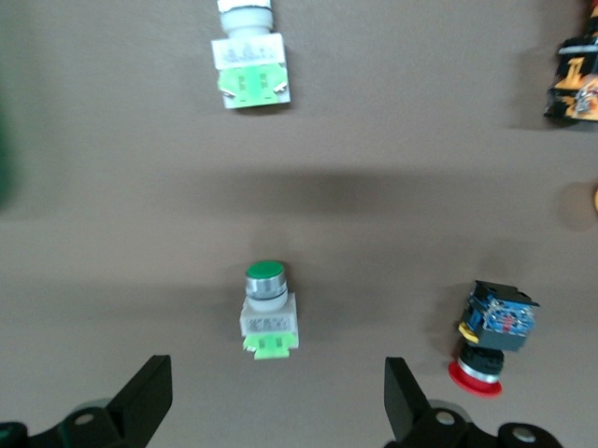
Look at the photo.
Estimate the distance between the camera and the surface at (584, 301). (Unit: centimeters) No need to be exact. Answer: 27
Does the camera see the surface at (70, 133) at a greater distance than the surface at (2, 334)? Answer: No.
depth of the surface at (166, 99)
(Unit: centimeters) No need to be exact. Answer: 22
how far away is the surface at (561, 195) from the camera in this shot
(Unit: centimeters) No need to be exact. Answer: 25
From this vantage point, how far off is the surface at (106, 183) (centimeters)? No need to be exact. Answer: 23
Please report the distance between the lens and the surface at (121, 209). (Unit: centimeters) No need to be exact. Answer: 24
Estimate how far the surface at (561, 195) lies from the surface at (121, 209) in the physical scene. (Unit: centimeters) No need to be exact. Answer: 30
